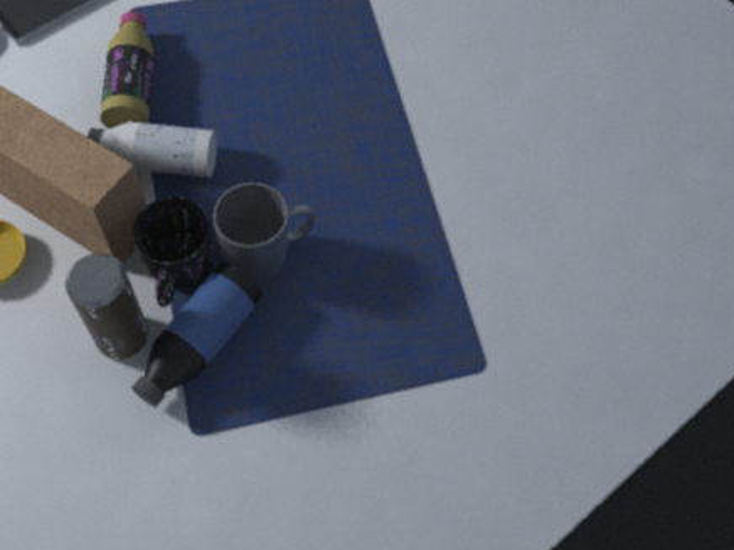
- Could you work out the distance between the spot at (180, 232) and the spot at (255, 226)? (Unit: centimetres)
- around 8 centimetres
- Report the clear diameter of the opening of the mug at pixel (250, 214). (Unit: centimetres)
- around 7 centimetres
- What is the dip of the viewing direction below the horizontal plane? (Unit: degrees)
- around 64 deg
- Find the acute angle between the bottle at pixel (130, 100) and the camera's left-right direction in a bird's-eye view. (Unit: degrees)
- around 87 deg
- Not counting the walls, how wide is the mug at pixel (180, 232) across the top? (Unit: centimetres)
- around 7 centimetres
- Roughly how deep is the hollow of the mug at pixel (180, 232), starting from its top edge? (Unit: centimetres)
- around 6 centimetres
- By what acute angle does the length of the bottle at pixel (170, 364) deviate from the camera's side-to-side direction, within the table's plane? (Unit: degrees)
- around 56 deg
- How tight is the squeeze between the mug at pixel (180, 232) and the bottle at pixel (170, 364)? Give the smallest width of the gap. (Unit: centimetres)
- around 1 centimetre
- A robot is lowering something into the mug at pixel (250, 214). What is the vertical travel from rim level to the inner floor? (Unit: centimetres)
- around 8 centimetres
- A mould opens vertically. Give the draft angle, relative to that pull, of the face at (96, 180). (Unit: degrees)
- around 90 deg
